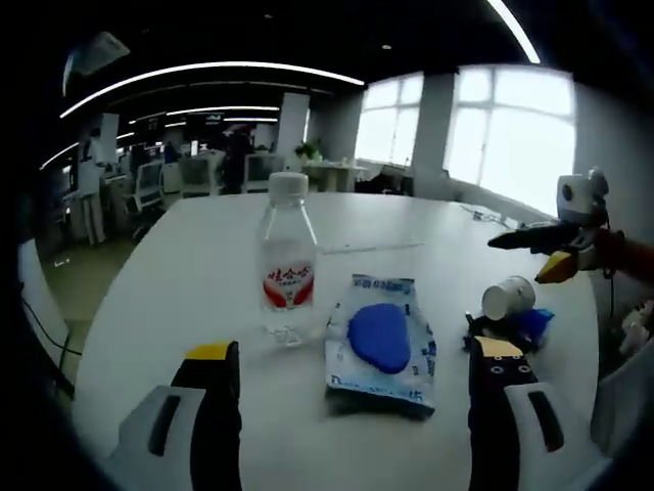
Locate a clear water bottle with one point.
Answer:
(283, 256)

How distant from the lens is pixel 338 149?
500.0 centimetres

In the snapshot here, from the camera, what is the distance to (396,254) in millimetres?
487

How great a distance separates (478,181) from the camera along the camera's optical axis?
2253 millimetres

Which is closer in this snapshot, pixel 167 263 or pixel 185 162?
pixel 167 263

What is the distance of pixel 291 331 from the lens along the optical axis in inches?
8.24

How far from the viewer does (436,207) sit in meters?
1.139

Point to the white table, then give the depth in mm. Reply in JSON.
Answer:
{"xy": [174, 276], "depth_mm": 281}

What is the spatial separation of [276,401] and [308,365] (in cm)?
5.4

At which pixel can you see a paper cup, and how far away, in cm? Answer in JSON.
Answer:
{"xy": [508, 299], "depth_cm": 24.2}

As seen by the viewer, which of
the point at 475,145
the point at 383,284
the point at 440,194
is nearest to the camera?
the point at 383,284

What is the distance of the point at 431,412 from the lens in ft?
0.488

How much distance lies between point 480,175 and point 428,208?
1.817 meters

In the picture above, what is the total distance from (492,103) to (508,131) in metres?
0.451

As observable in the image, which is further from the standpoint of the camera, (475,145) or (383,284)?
(475,145)

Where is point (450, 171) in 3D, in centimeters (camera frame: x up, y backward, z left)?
(108.5, -260.0, -140.1)

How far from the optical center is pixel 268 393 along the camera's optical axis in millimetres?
161

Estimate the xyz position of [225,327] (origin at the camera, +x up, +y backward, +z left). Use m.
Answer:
(-0.093, -0.221, 0.148)

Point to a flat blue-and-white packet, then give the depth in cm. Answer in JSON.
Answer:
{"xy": [380, 345], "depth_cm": 22.3}

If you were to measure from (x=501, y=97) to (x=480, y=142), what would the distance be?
0.725 metres

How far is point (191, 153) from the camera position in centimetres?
221.7
